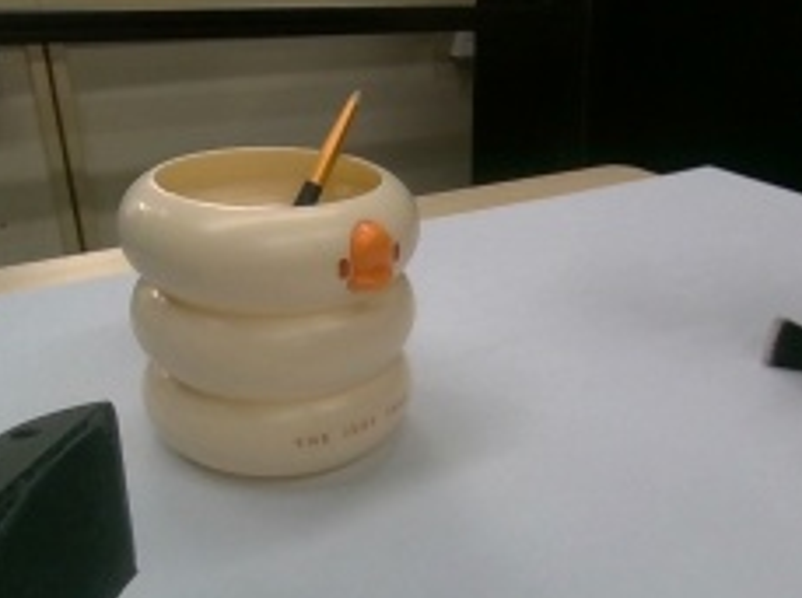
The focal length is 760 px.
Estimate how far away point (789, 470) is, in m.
0.294
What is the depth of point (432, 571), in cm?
23.9
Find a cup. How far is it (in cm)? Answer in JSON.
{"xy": [274, 309], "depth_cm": 23.7}
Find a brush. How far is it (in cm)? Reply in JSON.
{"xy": [800, 351], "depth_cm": 36.1}
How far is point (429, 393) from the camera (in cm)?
33.3
